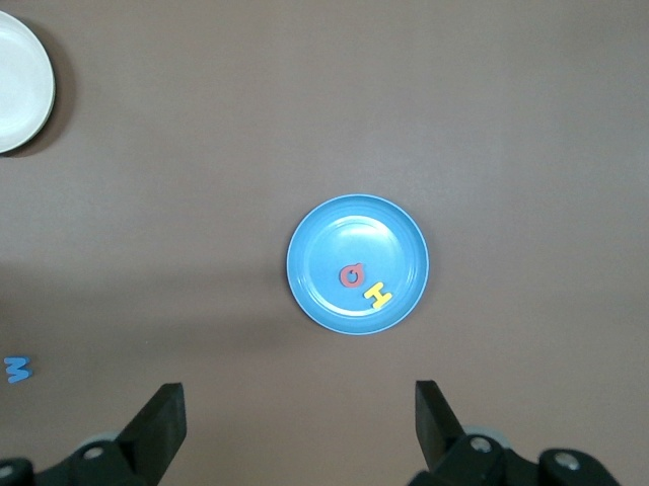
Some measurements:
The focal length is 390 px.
- Compute the depth of the point at (136, 112) in camera coordinates.
- About 0.558 m.
- Where along the depth axis is the blue plate seen at (345, 228), counting from the camera?
- About 0.560 m.
- Find the depth of the cream plate seen at (20, 81).
- About 0.549 m.
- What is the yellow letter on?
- The blue plate
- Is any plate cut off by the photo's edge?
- Yes, the white plate is cut off at the left edge.
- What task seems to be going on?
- Sorting toy letters onto plates
